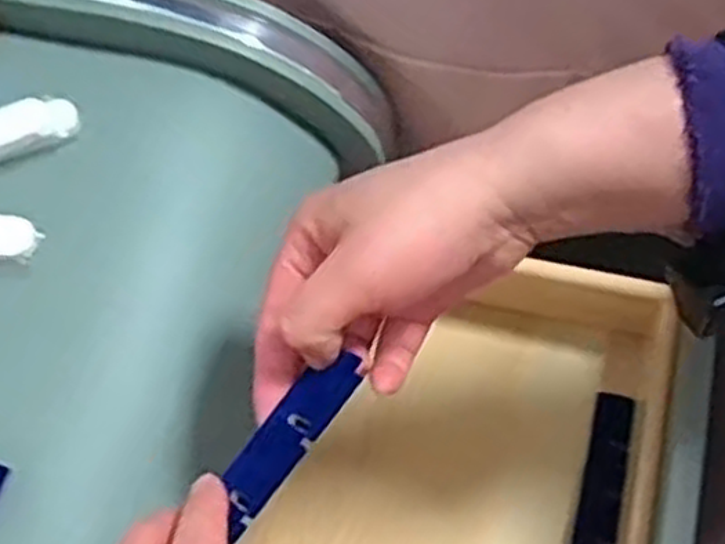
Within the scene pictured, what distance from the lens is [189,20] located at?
49.3 centimetres

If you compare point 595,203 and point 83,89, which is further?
point 83,89

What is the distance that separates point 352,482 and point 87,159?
24.9 cm

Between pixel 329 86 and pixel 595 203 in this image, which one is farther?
pixel 329 86

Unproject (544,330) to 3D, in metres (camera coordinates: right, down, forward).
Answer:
(0.122, 0.039, 0.629)

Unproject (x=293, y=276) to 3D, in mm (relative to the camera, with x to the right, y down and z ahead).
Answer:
(-26, 2, 376)

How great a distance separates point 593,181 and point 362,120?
0.216m

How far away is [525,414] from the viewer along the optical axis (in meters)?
0.600

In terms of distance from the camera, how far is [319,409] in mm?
359

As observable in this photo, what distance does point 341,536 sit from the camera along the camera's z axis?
578 mm

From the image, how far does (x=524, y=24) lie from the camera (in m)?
0.489

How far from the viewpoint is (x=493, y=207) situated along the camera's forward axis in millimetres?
333

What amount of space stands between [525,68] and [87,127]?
23.0cm

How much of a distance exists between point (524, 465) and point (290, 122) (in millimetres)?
257

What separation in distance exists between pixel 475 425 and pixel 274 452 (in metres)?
0.268

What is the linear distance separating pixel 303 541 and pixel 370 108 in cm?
26.0

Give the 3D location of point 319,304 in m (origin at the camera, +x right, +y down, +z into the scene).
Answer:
(-0.014, 0.011, 0.337)

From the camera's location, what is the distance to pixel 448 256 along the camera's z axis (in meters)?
0.337

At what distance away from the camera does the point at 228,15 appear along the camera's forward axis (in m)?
0.500

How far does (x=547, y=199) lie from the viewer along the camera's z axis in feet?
1.099
